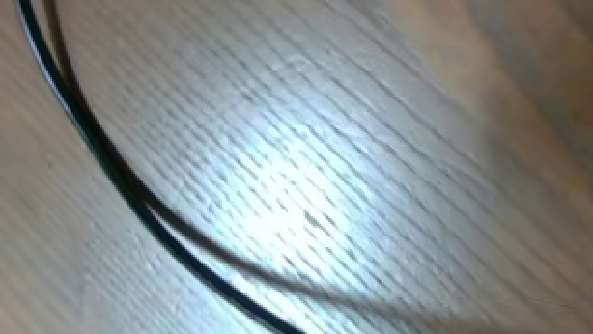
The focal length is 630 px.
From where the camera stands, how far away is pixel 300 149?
171 millimetres

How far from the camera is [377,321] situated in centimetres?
17.4

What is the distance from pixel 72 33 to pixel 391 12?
9.9 cm

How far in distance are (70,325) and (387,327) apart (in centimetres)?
12.1

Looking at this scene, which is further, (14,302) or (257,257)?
(14,302)

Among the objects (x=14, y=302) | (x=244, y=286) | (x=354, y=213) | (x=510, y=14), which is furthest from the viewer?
(x=14, y=302)

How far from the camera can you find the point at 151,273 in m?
0.204

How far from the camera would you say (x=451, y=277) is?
161 millimetres

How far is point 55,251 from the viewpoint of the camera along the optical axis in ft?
0.724

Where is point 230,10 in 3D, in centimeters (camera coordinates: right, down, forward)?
(-1.7, -4.1, 17.0)

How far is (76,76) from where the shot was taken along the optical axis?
0.197 metres

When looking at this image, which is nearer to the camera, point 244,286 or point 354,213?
point 354,213

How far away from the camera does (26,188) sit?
8.60 inches

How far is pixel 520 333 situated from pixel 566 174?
0.143ft

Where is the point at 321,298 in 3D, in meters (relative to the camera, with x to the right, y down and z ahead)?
(0.007, 0.038, 0.180)

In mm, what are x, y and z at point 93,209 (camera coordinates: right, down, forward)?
(-66, 14, 208)

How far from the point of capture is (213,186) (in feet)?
0.609

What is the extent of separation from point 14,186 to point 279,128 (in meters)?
0.107

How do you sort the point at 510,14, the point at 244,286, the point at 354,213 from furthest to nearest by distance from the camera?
the point at 244,286
the point at 354,213
the point at 510,14

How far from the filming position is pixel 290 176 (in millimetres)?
174

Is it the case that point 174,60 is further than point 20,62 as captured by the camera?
No

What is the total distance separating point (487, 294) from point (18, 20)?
0.163 meters

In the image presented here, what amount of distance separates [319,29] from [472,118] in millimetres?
44
